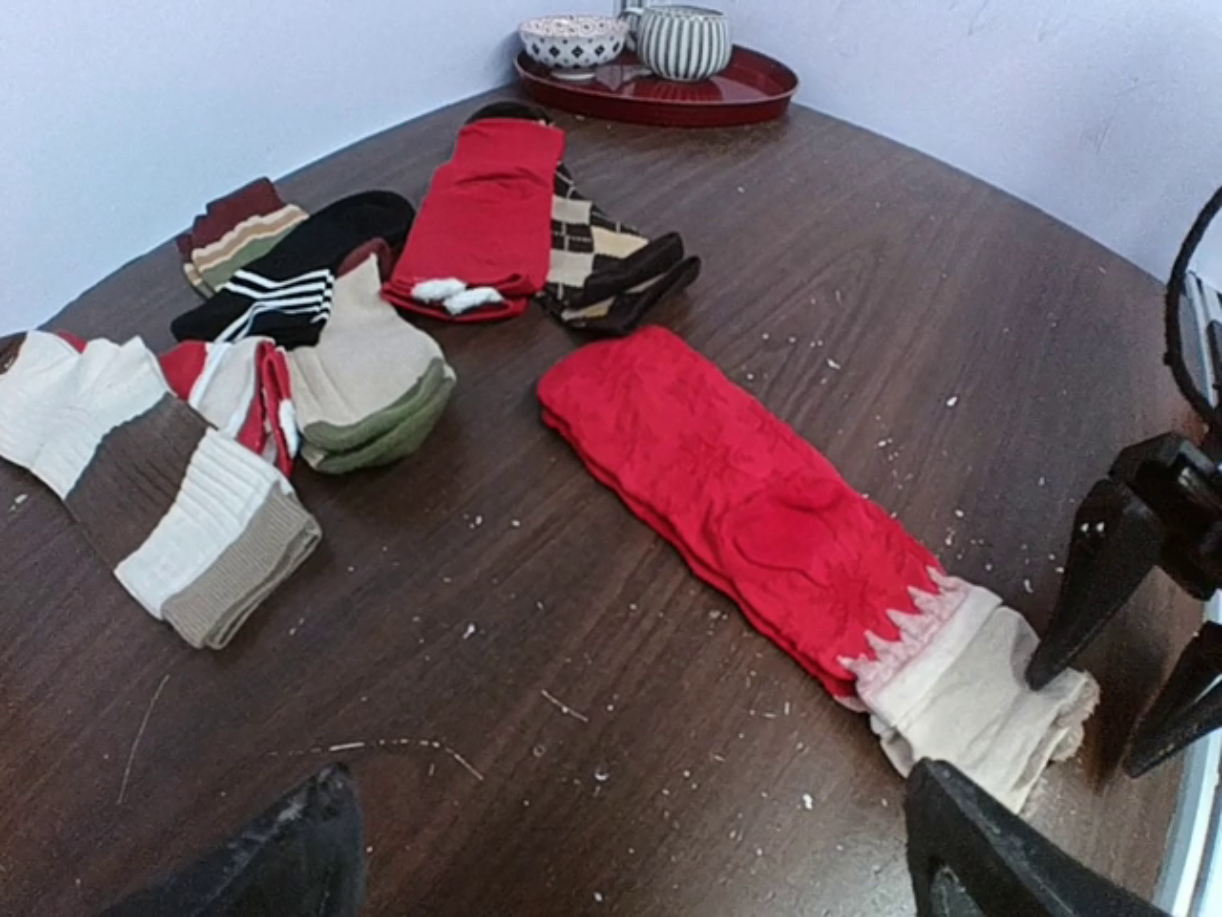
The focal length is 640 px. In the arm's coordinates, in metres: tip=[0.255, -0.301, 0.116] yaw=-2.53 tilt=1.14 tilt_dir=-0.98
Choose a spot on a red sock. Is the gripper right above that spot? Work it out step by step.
Red sock: pixel (757, 511)
Where the gripper would land: (619, 866)
Error right in the image ≈ 0.050 m
Error up in the image ≈ 0.129 m
Image right, in the arm's axes = (cos(yaw), sin(yaw)) = (cos(-2.53), sin(-2.53)) = (-0.819, -0.574)
Image up, in the arm's axes = (-sin(yaw), cos(yaw)) = (0.574, -0.819)
Move = error right × image right + error up × image up = 0.050 × (-0.819, -0.574) + 0.129 × (0.574, -0.819) = (0.033, -0.134) m
New position = tip + move = (0.255, -0.301) + (0.033, -0.134) = (0.288, -0.435) m
Length of the move = √(0.033² + (-0.134)²) = 0.138 m
Lined up (within 0.02 m)? 0.138 ≥ 0.02, so no
